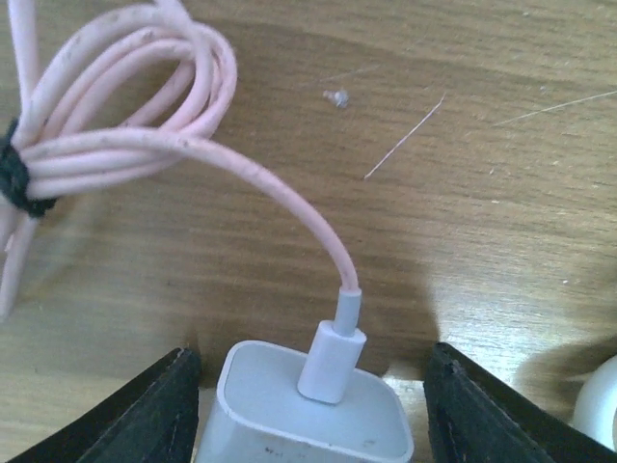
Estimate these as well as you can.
How far away from the viewer does pixel (328, 396) sit?
A) 8.0cm
B) 13.4cm
C) 4.7cm
D) 22.7cm
A
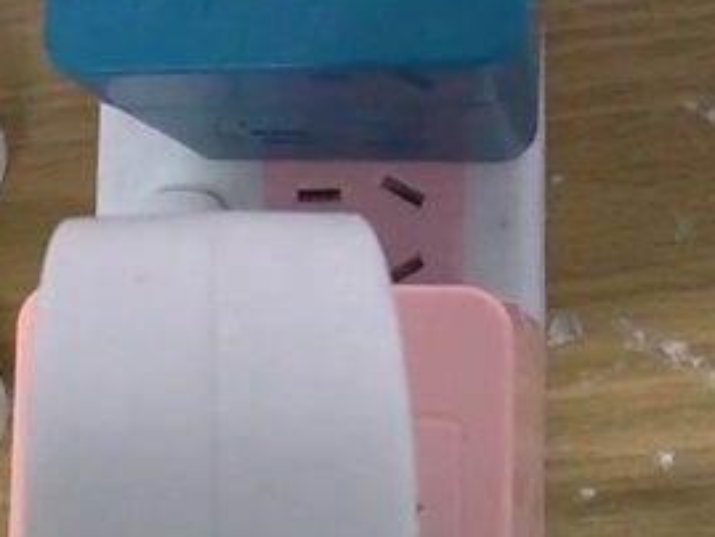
How far away from the viewer does pixel (410, 349) sit?
A) 5.7cm
B) 11.3cm
C) 1.4cm
D) 2.9cm
B
